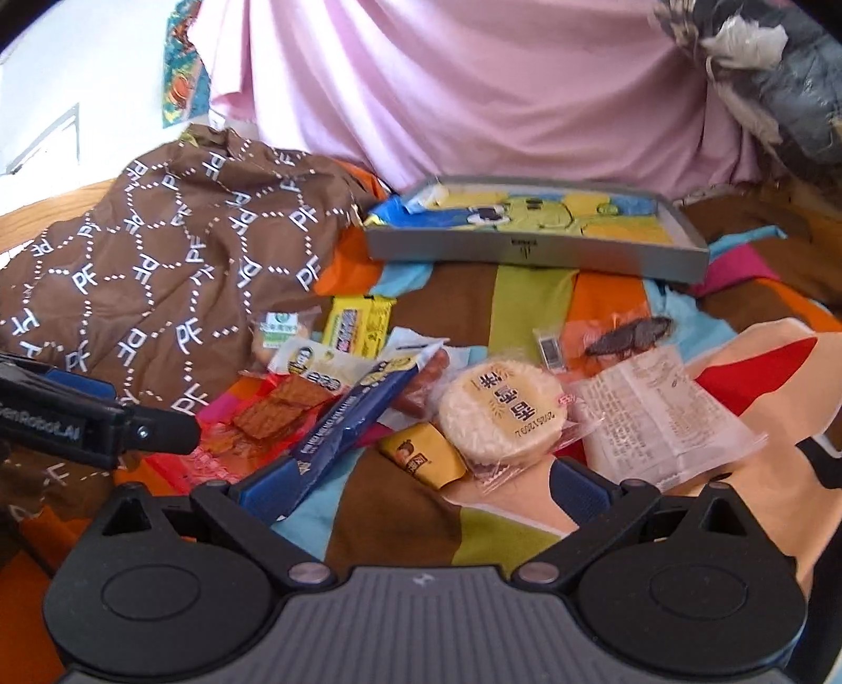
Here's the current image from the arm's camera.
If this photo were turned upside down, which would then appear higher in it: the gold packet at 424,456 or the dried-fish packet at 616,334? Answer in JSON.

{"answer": "the gold packet"}

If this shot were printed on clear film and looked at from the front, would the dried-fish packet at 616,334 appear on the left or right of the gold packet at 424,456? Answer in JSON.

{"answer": "right"}

